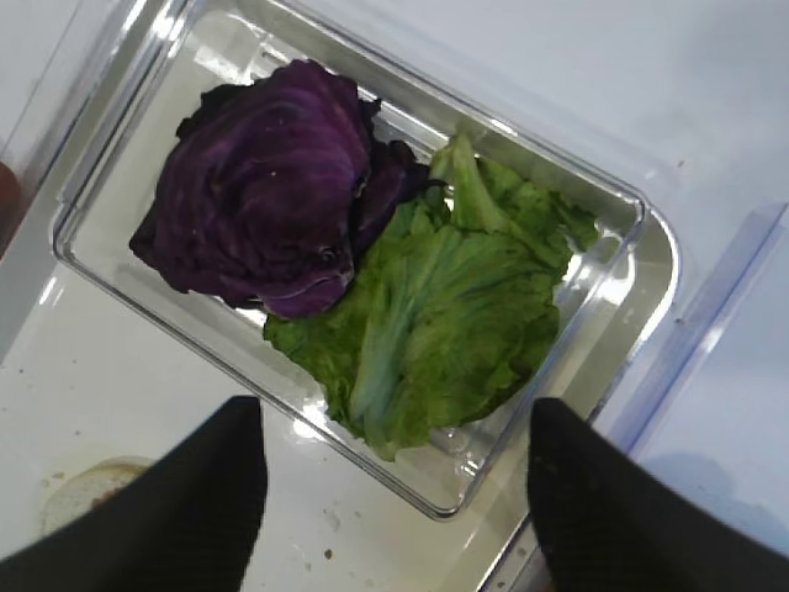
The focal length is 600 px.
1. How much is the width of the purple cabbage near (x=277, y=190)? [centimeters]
Something like 10cm.
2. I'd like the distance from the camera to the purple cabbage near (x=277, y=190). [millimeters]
It's 240mm away.
